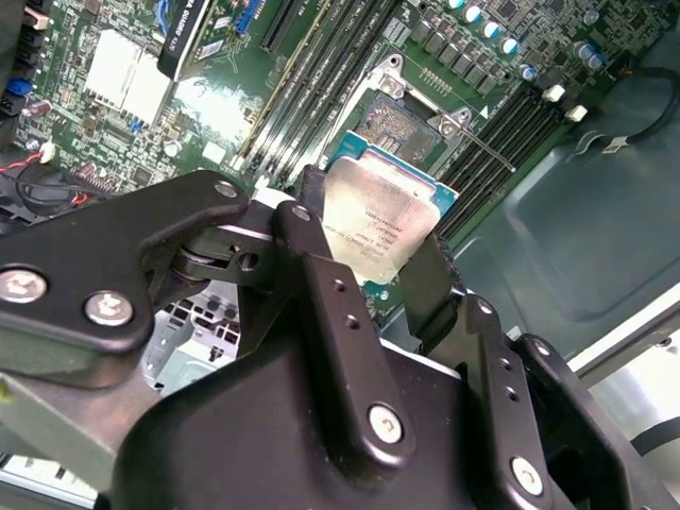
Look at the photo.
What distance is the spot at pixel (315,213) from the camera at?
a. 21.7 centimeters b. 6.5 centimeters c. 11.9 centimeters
c
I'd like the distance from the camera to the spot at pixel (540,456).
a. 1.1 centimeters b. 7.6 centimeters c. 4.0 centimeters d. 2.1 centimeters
b
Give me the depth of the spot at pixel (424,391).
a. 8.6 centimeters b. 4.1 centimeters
a
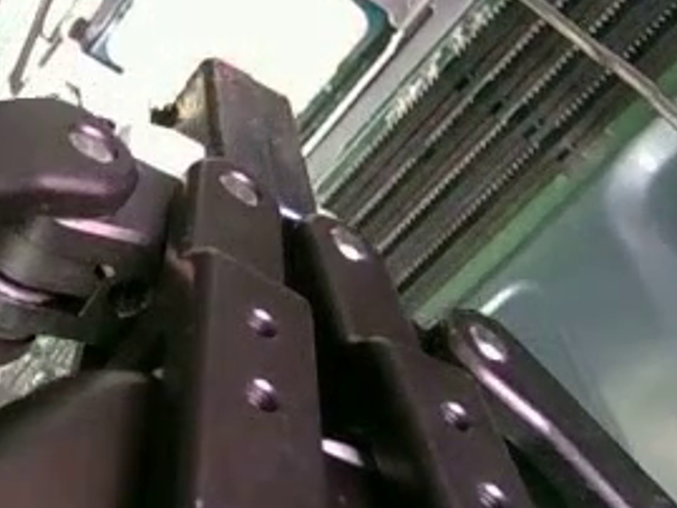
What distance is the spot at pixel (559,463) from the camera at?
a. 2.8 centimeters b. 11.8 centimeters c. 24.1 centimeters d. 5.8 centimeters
b
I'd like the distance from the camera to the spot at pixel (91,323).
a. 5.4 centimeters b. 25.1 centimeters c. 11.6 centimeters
c
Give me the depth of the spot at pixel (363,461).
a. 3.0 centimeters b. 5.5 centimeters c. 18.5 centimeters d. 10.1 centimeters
d
